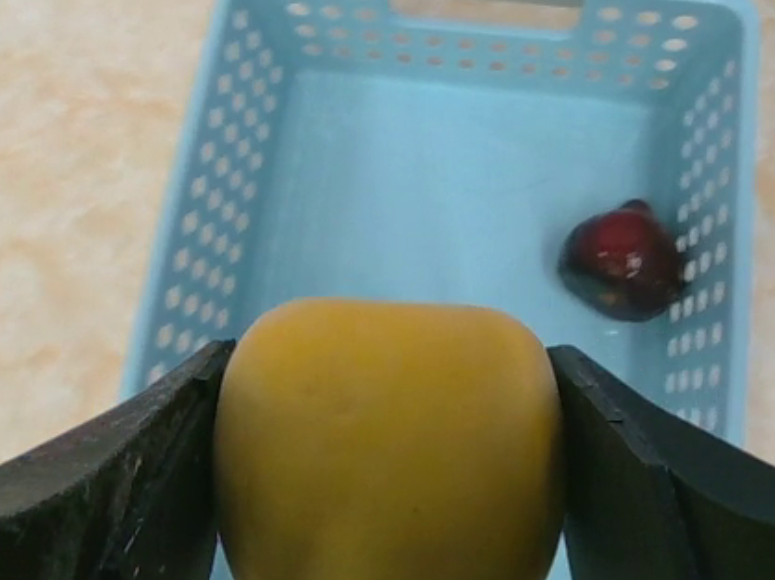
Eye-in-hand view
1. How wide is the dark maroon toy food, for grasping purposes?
about 44 mm
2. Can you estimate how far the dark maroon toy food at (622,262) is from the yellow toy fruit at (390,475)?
about 207 mm
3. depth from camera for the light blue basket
about 356 mm
